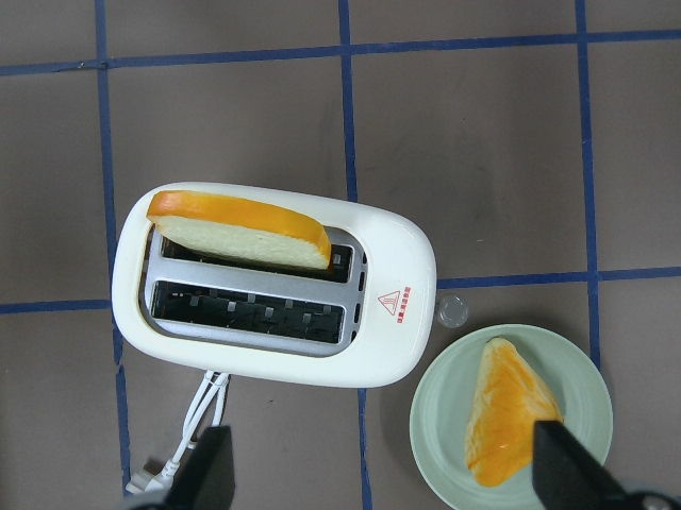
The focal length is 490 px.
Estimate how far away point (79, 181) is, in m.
0.499
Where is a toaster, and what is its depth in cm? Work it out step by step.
Location: (346, 324)
Edges: (115, 261), (433, 308)
Size in pixels = sqrt((433 - 115)^2 + (308 - 261)^2) = 321 px
True size: about 21.9 cm
Distance from the camera = focal length * true size / size in pixels = 490 * 21.9 / 321 = 33.4 cm
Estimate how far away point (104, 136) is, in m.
0.497
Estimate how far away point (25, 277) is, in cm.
50.2
